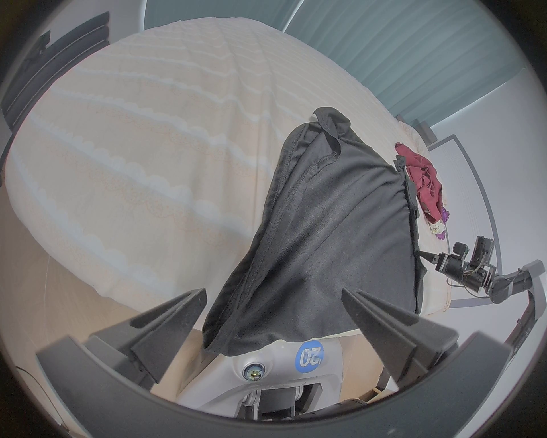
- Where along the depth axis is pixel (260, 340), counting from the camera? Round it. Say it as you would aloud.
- eleven centimetres
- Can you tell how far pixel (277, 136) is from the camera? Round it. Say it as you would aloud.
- nineteen centimetres
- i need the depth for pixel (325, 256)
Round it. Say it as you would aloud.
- sixteen centimetres
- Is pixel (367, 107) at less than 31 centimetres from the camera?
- no
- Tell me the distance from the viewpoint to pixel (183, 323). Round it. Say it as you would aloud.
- six centimetres
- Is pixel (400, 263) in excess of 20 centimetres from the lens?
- yes
